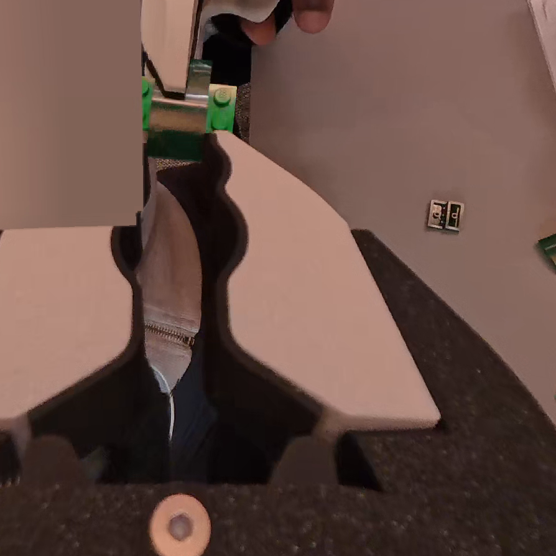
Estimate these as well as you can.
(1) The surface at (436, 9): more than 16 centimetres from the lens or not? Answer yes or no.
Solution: yes
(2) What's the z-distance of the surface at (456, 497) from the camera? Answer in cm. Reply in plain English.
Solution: Seen from the camera, the surface at (456, 497) lies at a depth of 6.6 centimetres.
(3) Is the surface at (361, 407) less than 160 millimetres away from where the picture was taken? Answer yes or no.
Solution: yes
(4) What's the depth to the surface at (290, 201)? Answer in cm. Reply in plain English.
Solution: Measured from the camera, the surface at (290, 201) is 10.2 centimetres away.
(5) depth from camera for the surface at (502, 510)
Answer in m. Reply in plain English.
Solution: The camera is separated from the surface at (502, 510) by 0.066 metres.
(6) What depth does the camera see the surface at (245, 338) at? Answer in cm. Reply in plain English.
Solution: Relative to the camera, the surface at (245, 338) sits at a depth of 7.6 centimetres.
